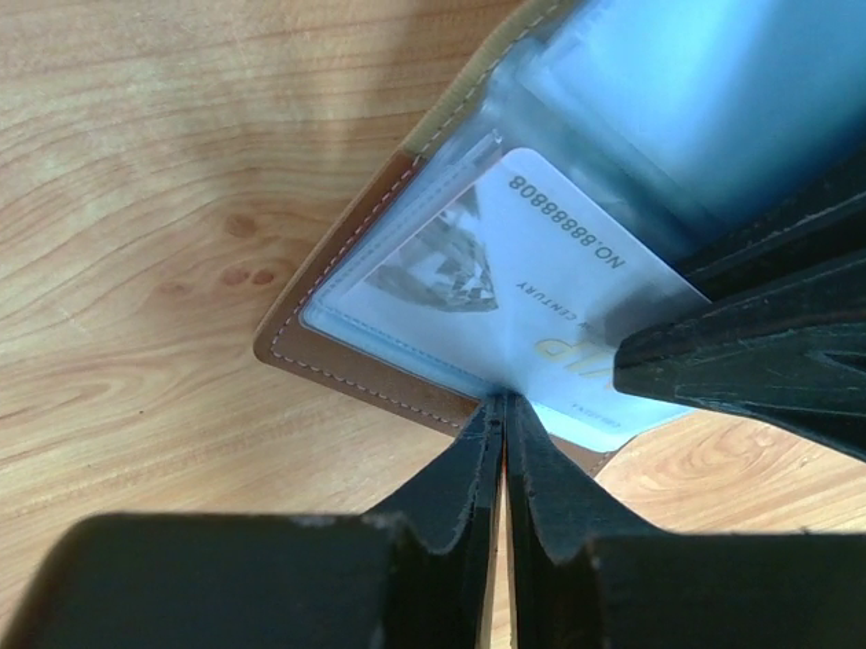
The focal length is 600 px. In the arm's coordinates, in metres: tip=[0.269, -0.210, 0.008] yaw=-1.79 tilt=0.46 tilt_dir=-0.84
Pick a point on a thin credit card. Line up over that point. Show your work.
Thin credit card: at (514, 292)
Where the gripper would land: (496, 395)
Gap right in the image ≈ -0.003 m
Gap up in the image ≈ 0.041 m
Image right, in the arm's axes = (cos(yaw), sin(yaw)) = (cos(-1.79), sin(-1.79)) = (-0.217, -0.976)
Image up, in the arm's axes = (-sin(yaw), cos(yaw)) = (0.976, -0.217)
Move = gap right × image right + gap up × image up = -0.003 × (-0.217, -0.976) + 0.041 × (0.976, -0.217) = (0.041, -0.006) m
Goal = tip + move = (0.269, -0.210) + (0.041, -0.006) = (0.310, -0.216) m
Length of the move = √(0.041² + (-0.006)²) = 0.041 m
Already lined up (within 0.02 m)? 0.041 ≥ 0.02, so no
